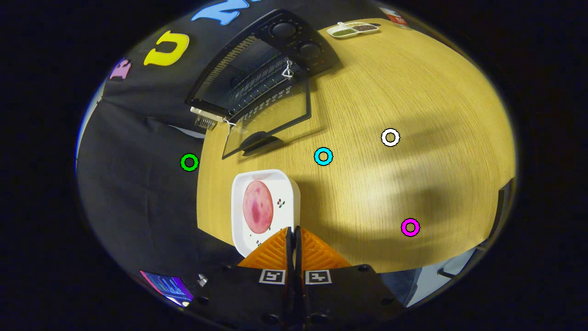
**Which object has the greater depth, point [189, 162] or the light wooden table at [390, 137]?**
point [189, 162]

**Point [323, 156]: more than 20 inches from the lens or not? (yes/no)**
no

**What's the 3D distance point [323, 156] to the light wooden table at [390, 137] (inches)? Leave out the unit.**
3.9

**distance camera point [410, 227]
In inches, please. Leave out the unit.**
4.7

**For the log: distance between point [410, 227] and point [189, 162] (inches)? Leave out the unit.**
35.1

